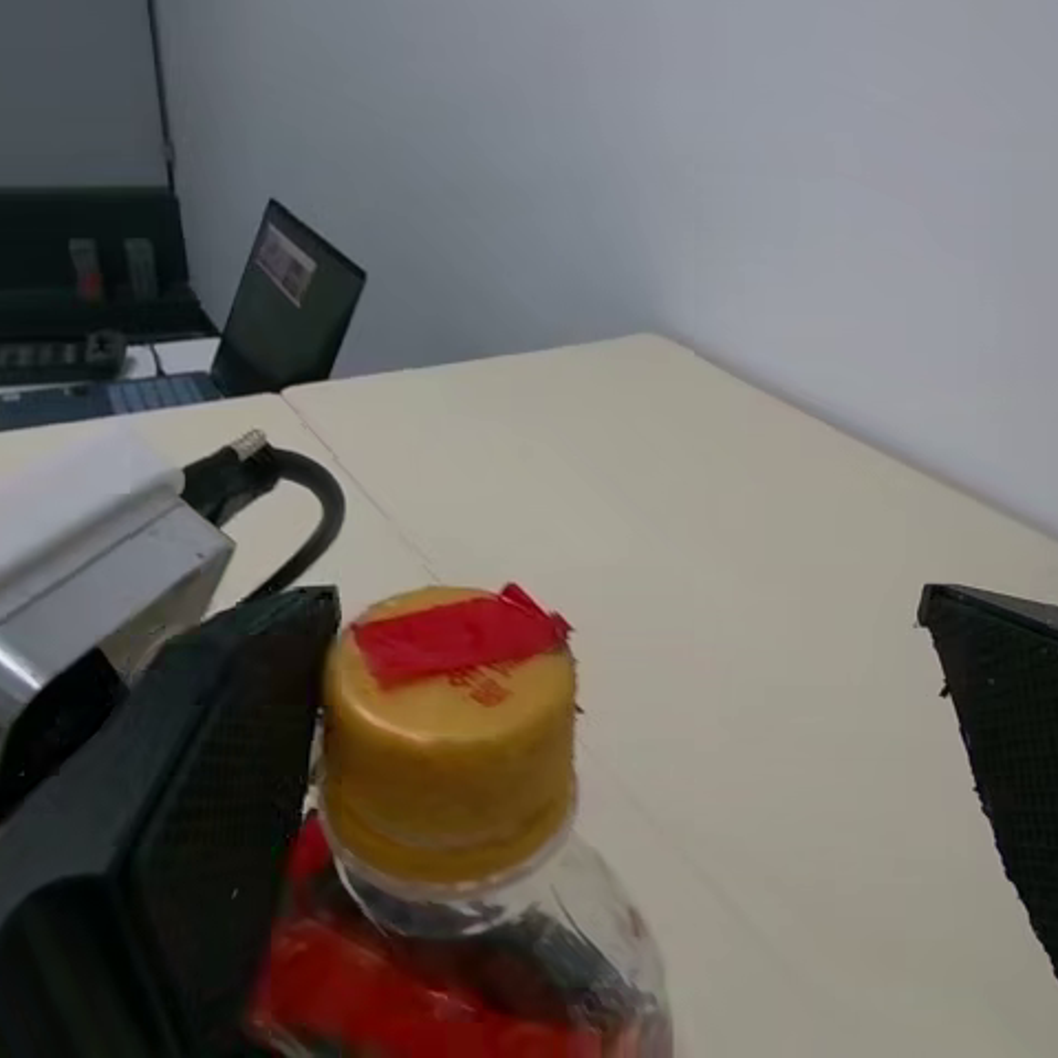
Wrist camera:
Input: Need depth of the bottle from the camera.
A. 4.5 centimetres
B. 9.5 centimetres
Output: B
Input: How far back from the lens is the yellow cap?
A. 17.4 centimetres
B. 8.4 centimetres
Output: B
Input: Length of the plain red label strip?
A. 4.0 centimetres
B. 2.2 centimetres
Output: B
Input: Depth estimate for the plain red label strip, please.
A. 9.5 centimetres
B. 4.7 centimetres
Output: A
